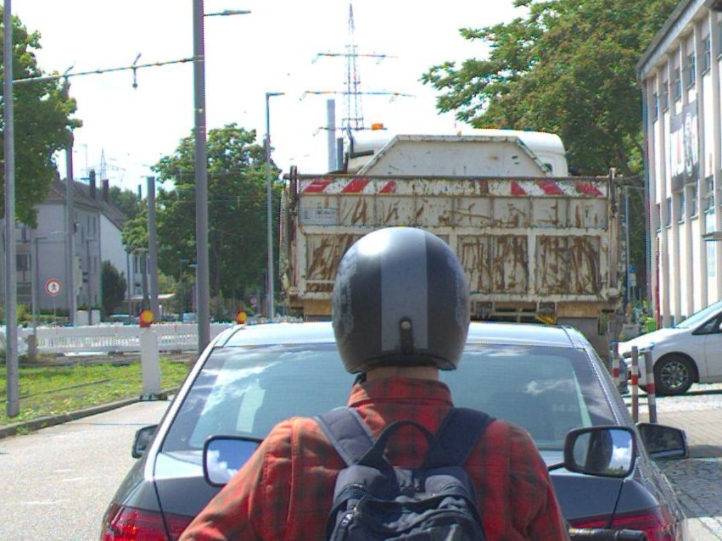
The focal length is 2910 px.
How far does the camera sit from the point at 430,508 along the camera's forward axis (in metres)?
4.78

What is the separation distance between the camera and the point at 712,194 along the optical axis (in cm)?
7201

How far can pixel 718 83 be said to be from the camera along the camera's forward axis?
237 feet

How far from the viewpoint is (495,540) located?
4.83 m

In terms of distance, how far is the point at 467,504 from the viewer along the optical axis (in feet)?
15.5
